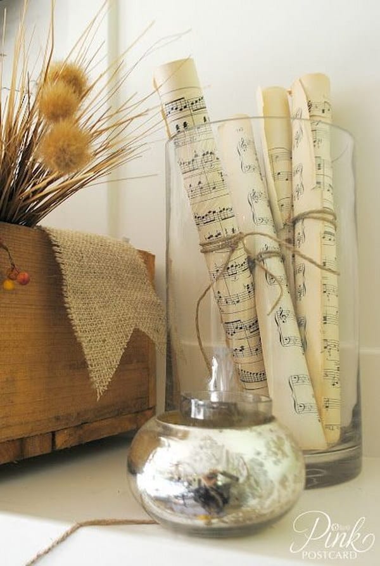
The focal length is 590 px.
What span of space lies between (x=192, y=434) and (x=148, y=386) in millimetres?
349

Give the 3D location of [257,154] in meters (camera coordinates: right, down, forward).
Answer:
(0.07, -0.13, 0.60)

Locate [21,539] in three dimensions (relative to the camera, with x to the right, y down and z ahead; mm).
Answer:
(-118, 179, 411)

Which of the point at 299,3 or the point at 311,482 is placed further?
the point at 299,3

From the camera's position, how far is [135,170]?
80 centimetres

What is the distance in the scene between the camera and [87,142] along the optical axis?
0.47 metres

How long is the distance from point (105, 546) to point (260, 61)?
58cm

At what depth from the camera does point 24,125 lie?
1.72ft

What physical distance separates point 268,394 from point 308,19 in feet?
1.50

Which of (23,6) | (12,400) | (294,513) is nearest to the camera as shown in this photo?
(294,513)

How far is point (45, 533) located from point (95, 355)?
177 millimetres

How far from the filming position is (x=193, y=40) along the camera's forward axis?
775 mm

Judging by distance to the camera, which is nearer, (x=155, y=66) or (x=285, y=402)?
(x=285, y=402)

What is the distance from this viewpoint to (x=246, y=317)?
52cm

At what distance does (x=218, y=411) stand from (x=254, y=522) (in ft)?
0.25

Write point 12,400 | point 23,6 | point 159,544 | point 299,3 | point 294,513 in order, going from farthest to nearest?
point 23,6
point 299,3
point 12,400
point 294,513
point 159,544

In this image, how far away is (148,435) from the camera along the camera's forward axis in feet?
1.31

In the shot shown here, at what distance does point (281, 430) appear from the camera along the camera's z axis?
39cm

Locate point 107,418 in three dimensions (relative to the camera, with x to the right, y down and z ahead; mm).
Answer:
(-90, 148, 644)

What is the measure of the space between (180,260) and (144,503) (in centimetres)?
25

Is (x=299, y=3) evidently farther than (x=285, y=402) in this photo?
Yes

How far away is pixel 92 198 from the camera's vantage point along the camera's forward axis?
825mm

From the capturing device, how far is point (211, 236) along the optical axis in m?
0.53
